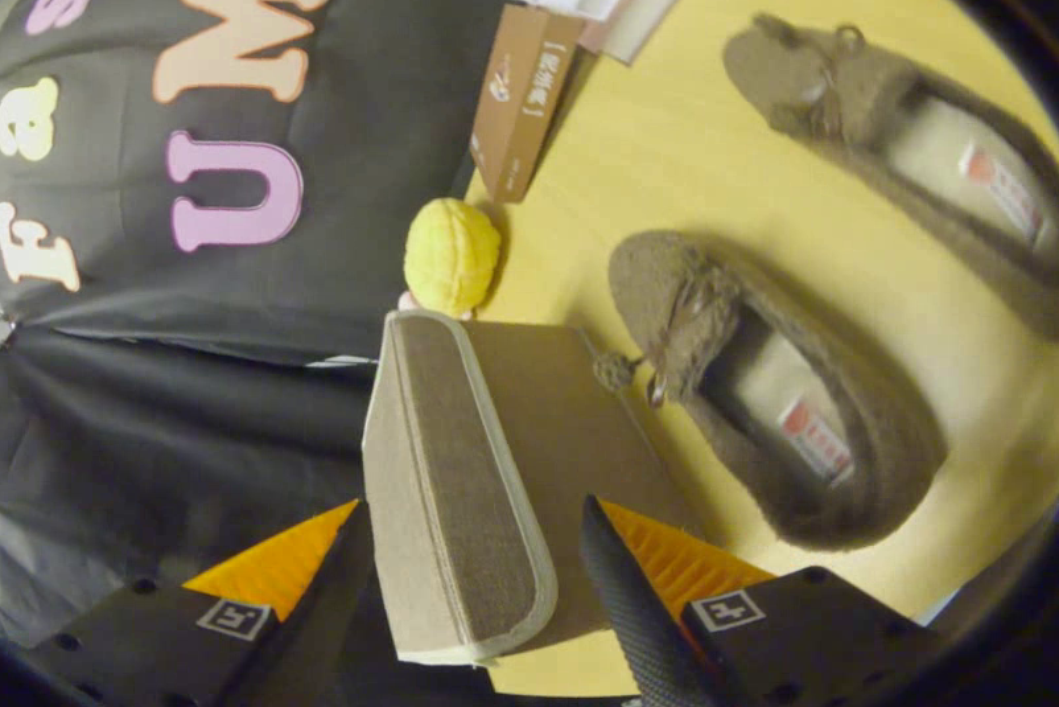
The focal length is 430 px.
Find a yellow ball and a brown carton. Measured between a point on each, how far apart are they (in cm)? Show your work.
Yellow ball: pixel (450, 255), depth ≈ 52.9 cm
Brown carton: pixel (523, 99), depth ≈ 40.2 cm
Difference across the image ≈ 19.7 cm
Depth difference = 52.9 - 40.2 = 12.7 cm
Straight-line distance = √(difference across the image² + depth difference²) = √(19.7² + 12.7²) = 23.4 cm
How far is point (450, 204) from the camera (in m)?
0.554
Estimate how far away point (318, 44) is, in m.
0.595
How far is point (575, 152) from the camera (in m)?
0.420
